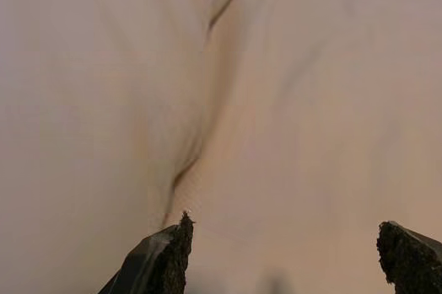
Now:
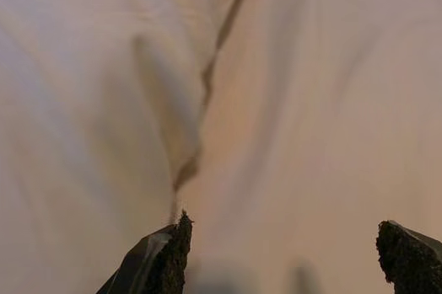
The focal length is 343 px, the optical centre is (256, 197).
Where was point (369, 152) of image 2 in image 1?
[290, 154]
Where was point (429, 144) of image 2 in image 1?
[340, 149]
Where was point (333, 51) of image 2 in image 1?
[267, 64]
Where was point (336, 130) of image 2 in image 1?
[263, 134]
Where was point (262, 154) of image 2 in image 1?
[196, 152]
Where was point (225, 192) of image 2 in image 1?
[160, 184]
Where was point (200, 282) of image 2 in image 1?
hidden
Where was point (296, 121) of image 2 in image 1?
[229, 124]
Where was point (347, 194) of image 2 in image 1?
[267, 189]
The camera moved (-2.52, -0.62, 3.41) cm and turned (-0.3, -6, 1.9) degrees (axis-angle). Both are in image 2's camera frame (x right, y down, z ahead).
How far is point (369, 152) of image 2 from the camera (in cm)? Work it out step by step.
Same point in image 1: (290, 154)
Lens distortion: small
Without the rotation = (290, 154) rotated by (0.3, 6, -1.9) degrees = (325, 150)
Disparity in x = 325 − 369 = -44 px
Pixels from centre = 325 − 256 = 69 px
Depth = (focal length × move right − pixels from centre × move ahead) / disparity = (343 × (-2.52) − 69 × 3.41) / (-44) = (-864.36 − 235.29) / (-44) = -1099.65 / (-44) = 25.0 cm
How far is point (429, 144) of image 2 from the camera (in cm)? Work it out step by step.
Same point in image 1: (340, 149)
Lens distortion: small
Without the rotation = (340, 149) rotated by (0.3, 6, -1.9) degrees = (378, 142)
Disparity in x = 378 − 429 = -51 px
Pixels from centre = 378 − 256 = 122 px
Depth = (focal length × move right − pixels from centre × move ahead) / disparity = (343 × (-2.52) − 122 × 3.41) / (-51) = (-864.36 − 416.02) / (-51) = -1280.38 / (-51) = 25.1 cm
